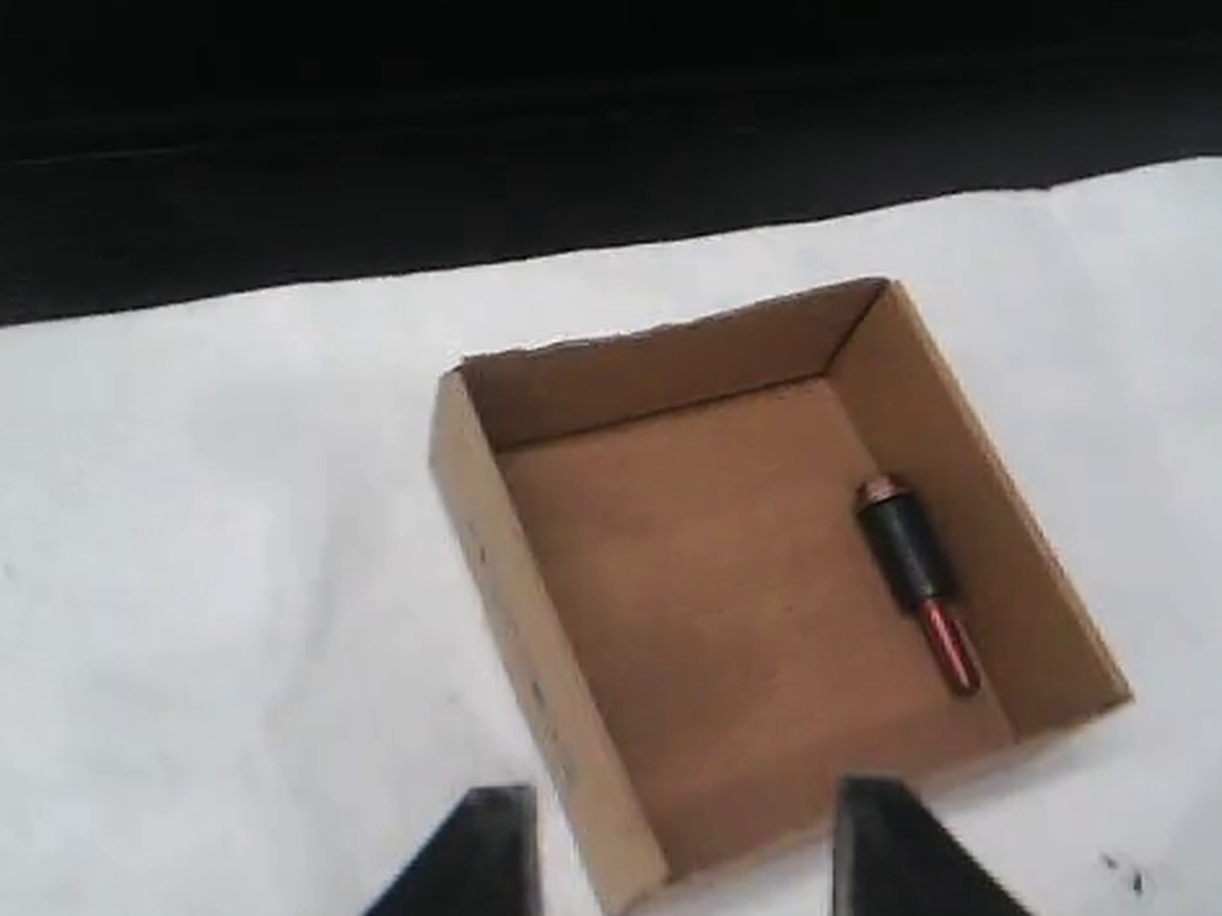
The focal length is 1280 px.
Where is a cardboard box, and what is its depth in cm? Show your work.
Location: (714, 657)
Edges: (504, 653), (995, 450)
Span in the image = √((995 - 504)² + (653 - 450)²) = 531 px
Real span ≈ 15.5 cm
Distance = focal length · real span / span in the image = 1280 · 15.5 / 531 = 37.4 cm
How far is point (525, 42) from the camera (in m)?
0.46
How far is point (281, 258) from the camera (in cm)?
40.6
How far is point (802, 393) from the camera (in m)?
0.43
